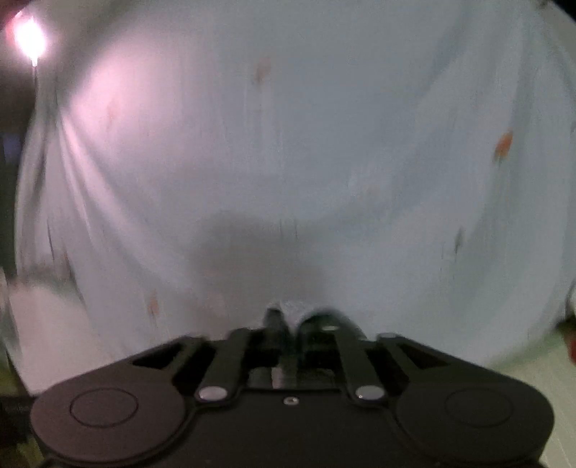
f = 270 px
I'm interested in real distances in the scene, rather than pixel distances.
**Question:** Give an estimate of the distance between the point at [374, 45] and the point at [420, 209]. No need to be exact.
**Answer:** 308 mm

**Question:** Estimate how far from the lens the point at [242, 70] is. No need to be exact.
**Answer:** 423 mm

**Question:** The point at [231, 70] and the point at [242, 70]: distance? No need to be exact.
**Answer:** 26 mm

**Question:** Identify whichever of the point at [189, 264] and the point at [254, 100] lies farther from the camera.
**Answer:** the point at [189, 264]

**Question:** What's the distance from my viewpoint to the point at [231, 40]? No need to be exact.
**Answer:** 412 mm

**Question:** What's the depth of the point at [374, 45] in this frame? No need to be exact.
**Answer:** 357 mm

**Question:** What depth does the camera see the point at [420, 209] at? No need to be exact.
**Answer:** 418 mm

